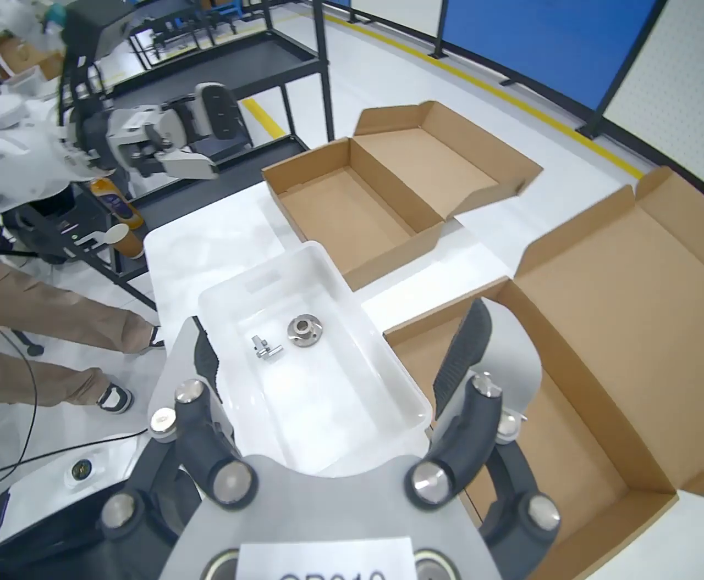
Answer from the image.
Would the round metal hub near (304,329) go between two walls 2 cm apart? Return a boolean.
false
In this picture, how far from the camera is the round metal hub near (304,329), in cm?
approximately 43.3 cm
